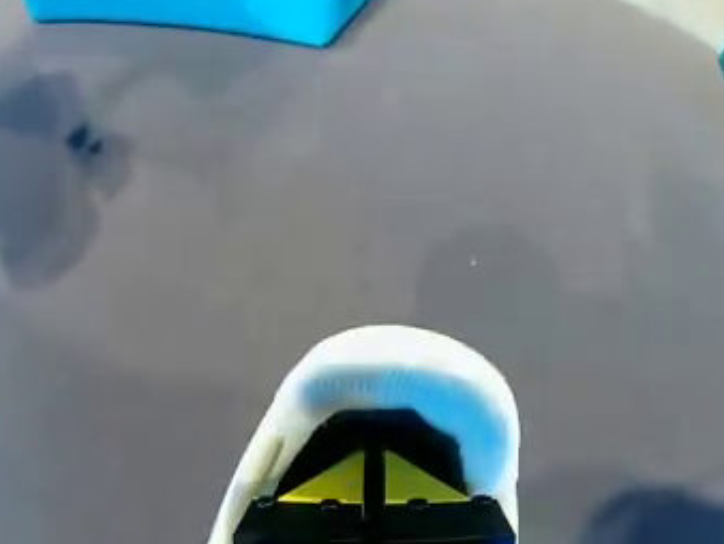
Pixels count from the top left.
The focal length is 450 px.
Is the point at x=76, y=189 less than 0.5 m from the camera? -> Yes.
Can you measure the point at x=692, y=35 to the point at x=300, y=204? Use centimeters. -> 57.4 cm.
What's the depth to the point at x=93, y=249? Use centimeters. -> 21.6 cm.
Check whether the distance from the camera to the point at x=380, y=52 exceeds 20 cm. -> Yes.
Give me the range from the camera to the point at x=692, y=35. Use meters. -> 0.416 m.
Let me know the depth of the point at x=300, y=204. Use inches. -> 9.2 in.
